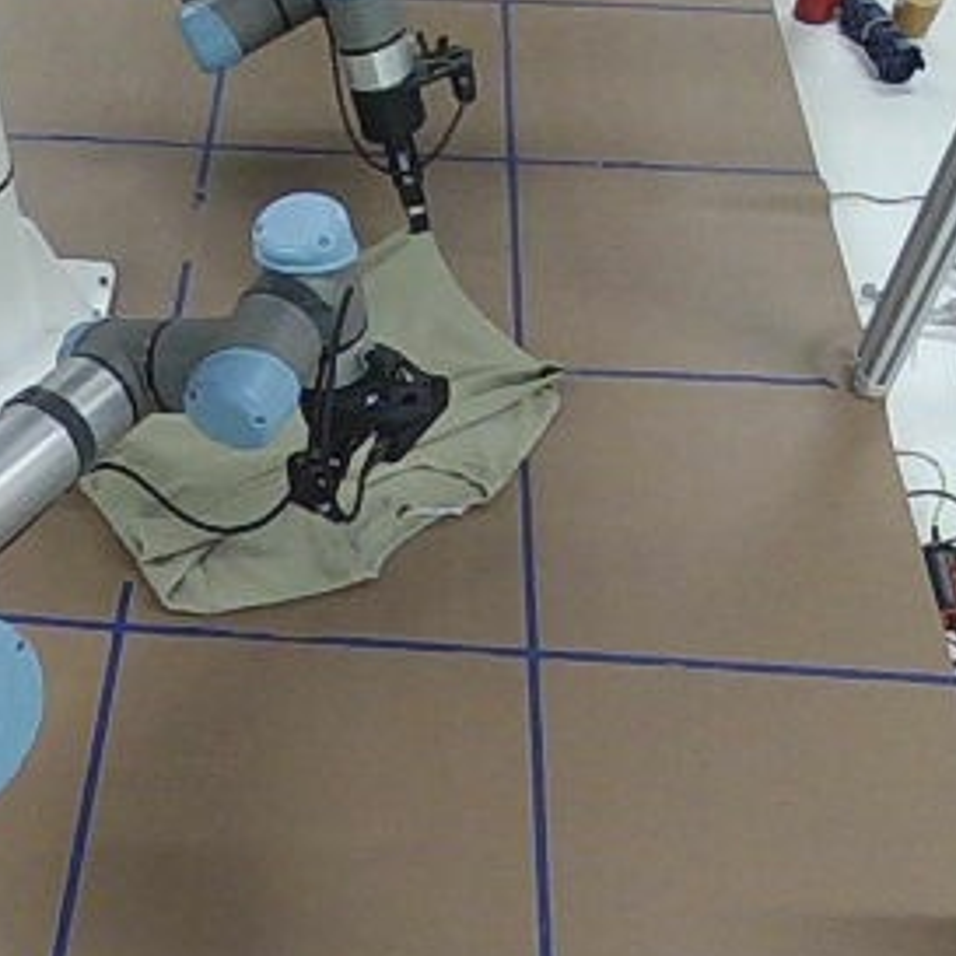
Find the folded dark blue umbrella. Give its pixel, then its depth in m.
(863, 19), 2.032 m
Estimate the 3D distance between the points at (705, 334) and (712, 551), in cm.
33.6
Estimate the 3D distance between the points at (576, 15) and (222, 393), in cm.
132.3
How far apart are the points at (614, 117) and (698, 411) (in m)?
0.577
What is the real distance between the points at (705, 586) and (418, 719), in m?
0.336
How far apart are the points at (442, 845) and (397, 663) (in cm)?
19.6
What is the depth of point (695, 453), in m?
1.392
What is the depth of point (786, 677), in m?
1.225
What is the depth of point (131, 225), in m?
1.618
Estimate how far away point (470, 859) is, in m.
1.112
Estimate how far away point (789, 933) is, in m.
1.073
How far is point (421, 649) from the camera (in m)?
1.236
